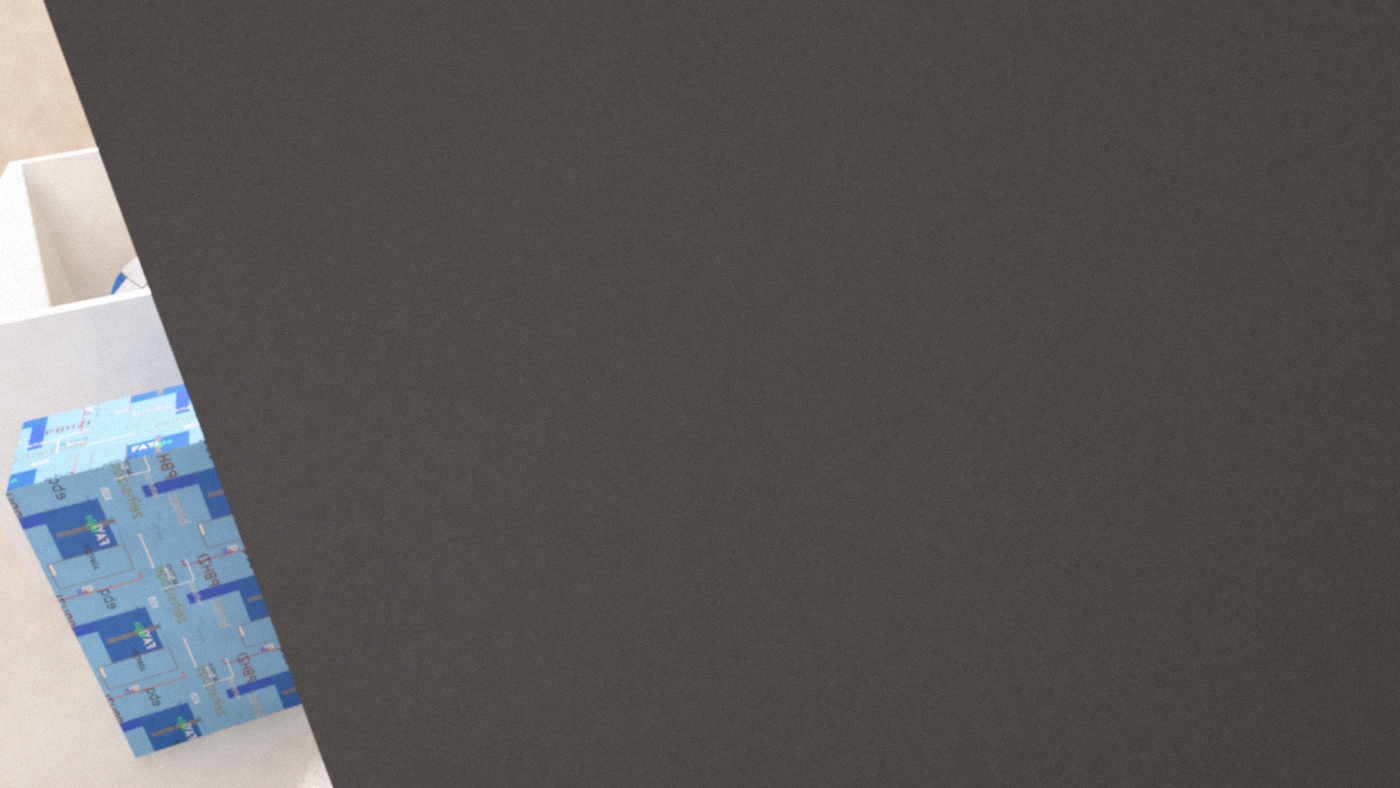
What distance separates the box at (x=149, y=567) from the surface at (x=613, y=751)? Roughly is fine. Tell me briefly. Somewhere around 24 cm.
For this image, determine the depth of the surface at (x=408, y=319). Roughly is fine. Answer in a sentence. It's about 31 cm away.
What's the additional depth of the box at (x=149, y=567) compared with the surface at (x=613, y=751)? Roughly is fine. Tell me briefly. Roughly 11 cm.
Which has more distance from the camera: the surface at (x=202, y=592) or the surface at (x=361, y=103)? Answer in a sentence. The surface at (x=202, y=592) is further.
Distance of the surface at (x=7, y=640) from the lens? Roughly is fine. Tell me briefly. About 61 cm from the camera.
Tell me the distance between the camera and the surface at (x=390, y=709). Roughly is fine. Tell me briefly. Roughly 42 cm from the viewpoint.
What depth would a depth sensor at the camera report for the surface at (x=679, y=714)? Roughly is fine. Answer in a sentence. It's 36 cm away.
